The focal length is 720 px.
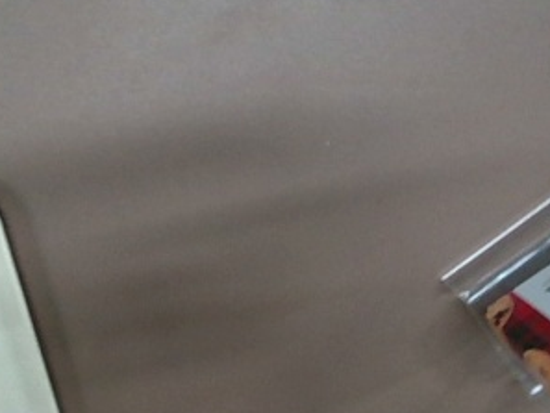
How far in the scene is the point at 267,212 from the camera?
0.40m

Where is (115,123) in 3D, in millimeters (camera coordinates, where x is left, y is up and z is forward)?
(85, 45, 381)

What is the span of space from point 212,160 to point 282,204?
0.05 m

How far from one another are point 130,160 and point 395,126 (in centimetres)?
14.6

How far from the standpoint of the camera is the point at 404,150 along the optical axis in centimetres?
40.1

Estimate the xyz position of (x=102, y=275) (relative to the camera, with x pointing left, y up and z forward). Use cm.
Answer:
(9.7, -3.8, 39.6)

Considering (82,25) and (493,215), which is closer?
(82,25)

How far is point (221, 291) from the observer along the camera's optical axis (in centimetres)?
40.5

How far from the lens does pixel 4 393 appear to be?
400 millimetres

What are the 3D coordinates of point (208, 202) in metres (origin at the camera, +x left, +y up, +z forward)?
(0.037, 0.002, 0.395)

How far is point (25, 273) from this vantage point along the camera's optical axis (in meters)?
0.39

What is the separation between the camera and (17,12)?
36.4 cm

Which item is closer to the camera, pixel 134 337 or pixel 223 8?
pixel 223 8

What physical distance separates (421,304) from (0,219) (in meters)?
0.24

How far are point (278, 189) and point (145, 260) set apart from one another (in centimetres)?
8.4

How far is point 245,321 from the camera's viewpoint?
410 mm

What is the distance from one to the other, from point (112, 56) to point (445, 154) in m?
0.19

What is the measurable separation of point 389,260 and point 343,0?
14.6 centimetres

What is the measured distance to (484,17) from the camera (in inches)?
15.42

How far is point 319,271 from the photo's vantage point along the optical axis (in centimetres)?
40.9
